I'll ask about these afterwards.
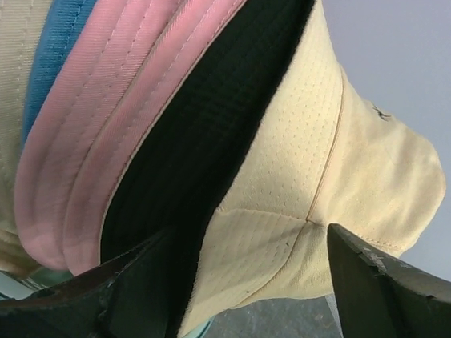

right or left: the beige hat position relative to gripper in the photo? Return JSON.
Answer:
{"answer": "right"}
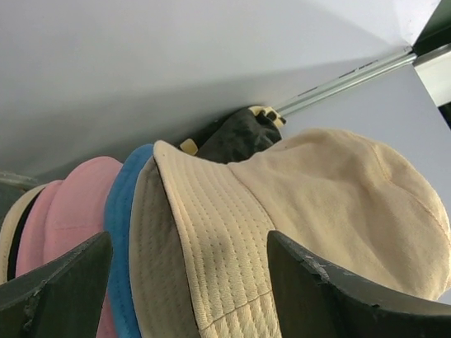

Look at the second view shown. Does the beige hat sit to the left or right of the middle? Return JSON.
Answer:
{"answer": "left"}
